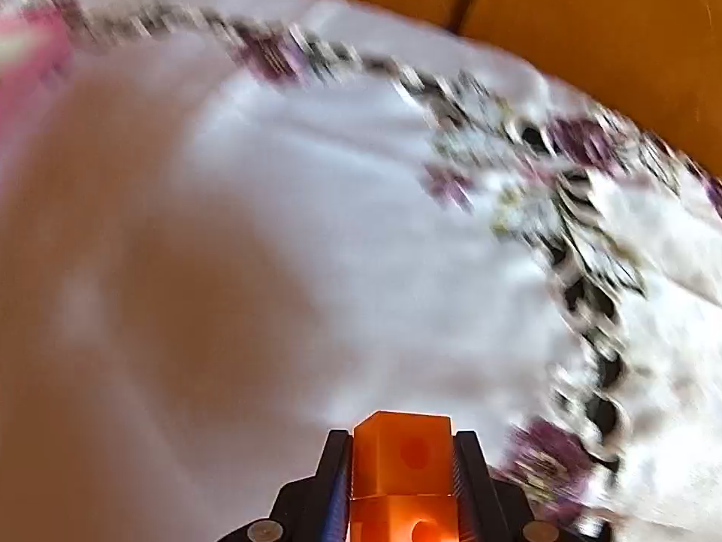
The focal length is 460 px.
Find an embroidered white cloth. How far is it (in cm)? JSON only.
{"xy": [195, 266], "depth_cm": 17.3}
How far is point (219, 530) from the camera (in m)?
0.131
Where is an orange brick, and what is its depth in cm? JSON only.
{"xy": [400, 452], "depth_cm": 10.4}
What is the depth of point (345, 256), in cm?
19.4
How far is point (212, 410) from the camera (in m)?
0.149
